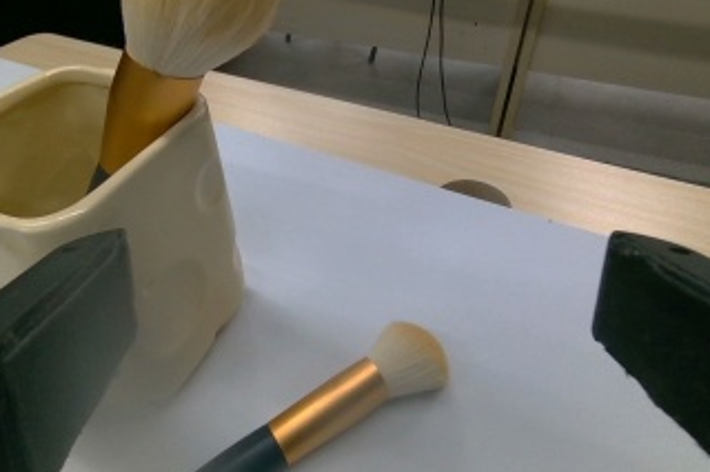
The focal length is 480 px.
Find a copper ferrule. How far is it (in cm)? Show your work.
Location: (349, 395)
Edge pixels: (278, 444), (379, 376)
Size in the image = √((379 - 278)² + (444 - 376)²) = 122 px
Real size ≈ 4.5 cm
Distance from the camera = focal length · real size / size in the image = 480 · 4.5 / 122 = 17.7 cm
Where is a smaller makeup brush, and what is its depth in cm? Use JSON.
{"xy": [402, 368], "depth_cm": 18.7}
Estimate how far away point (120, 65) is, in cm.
14.7
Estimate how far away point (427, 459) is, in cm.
18.0
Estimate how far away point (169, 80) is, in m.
0.146
